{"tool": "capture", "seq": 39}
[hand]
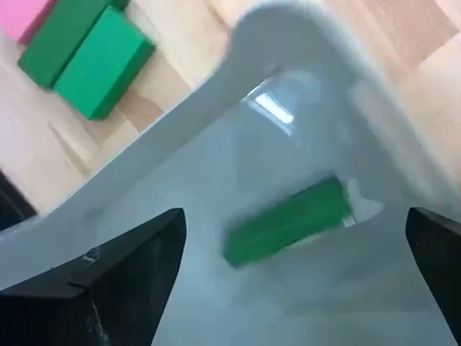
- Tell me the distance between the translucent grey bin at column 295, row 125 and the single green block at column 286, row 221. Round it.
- About 6 centimeters.
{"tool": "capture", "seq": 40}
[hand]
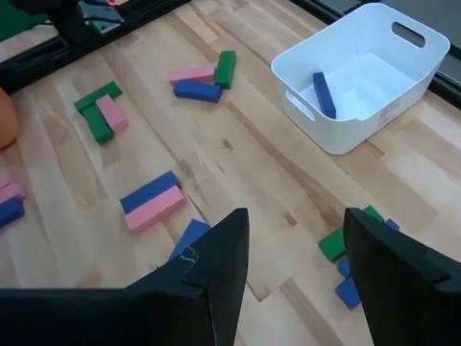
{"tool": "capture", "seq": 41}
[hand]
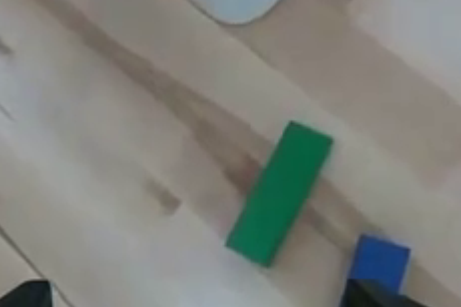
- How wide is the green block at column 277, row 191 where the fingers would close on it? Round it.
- 3 centimeters or so.
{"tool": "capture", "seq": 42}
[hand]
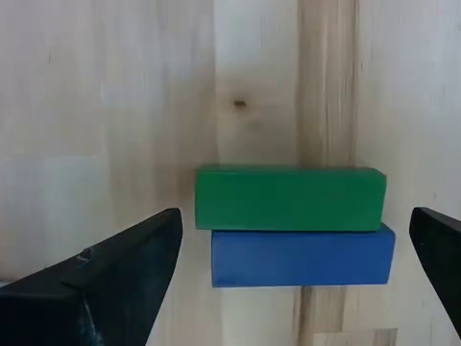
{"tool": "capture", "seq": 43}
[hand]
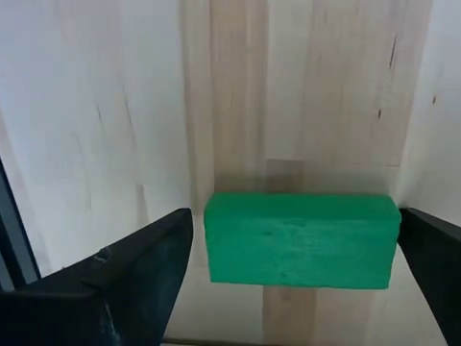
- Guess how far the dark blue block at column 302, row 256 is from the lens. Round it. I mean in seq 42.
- 13 centimeters from the camera.
